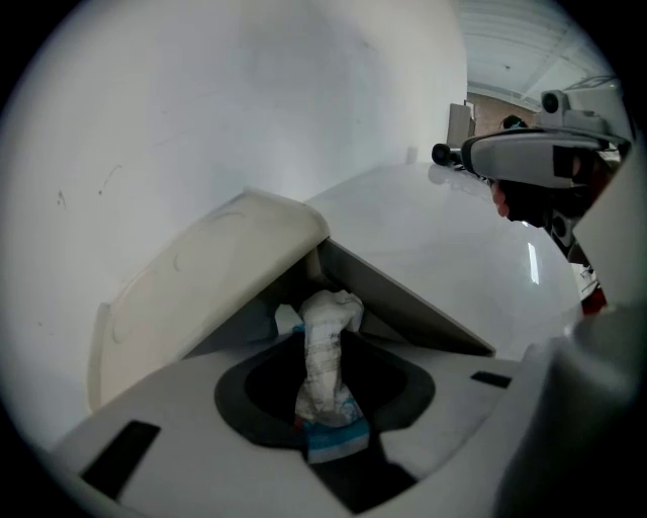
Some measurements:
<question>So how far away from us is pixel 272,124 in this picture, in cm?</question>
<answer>17.8</answer>
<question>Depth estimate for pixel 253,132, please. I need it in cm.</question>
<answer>16.9</answer>
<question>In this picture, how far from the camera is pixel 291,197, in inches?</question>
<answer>10.7</answer>
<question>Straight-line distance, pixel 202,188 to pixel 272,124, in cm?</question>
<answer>13.7</answer>
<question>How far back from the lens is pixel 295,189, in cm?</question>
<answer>26.7</answer>
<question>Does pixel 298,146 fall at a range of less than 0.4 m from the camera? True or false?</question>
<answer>true</answer>
